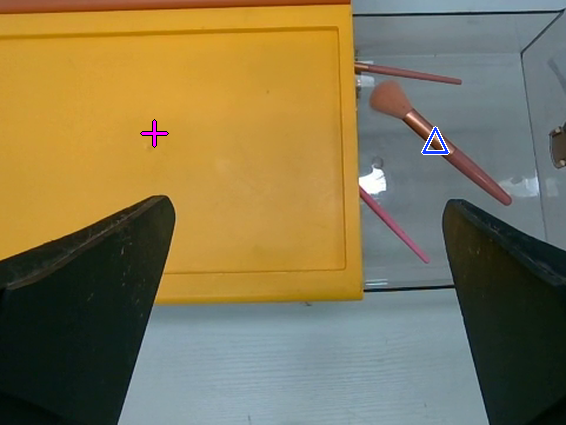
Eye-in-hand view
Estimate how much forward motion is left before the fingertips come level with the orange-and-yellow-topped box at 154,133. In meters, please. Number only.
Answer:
0.086
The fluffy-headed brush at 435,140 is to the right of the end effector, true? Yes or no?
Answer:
yes
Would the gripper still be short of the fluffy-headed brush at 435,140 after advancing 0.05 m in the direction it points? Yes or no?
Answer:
yes
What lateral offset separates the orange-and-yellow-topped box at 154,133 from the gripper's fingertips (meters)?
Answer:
left 0.088
